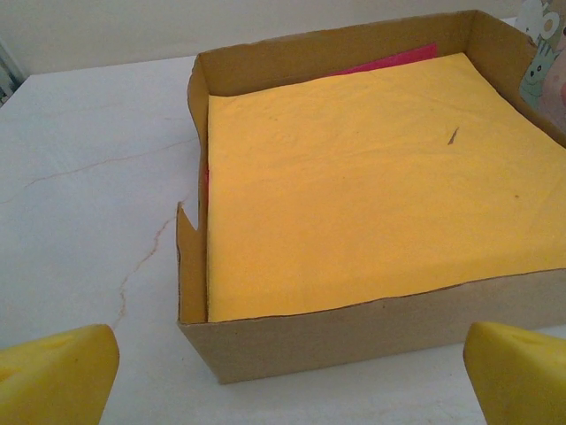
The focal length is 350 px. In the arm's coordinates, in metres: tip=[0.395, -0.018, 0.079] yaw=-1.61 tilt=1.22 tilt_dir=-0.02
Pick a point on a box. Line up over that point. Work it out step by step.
Box: at (250, 349)
Spot straight below the gripper: (301, 409)
Offset right in the picture ≈ -0.015 m
Offset up in the picture ≈ 0.010 m
Picture right, in the arm's axes = (cos(yaw), sin(yaw)) = (cos(-1.61), sin(-1.61)) = (-0.039, -0.999)
Picture up, in the arm's axes = (-sin(yaw), cos(yaw)) = (0.999, -0.039)
Move = offset right × picture right + offset up × picture up = -0.015 × (-0.039, -0.999) + 0.010 × (0.999, -0.039) = (0.011, 0.015) m
Target = tip + move = (0.395, -0.018) + (0.011, 0.015) = (0.406, -0.003) m
Length of the move = √(0.011² + 0.015²) = 0.019 m
Lined up before moving (within 0.02 m)? 0.019 < 0.02, so yes
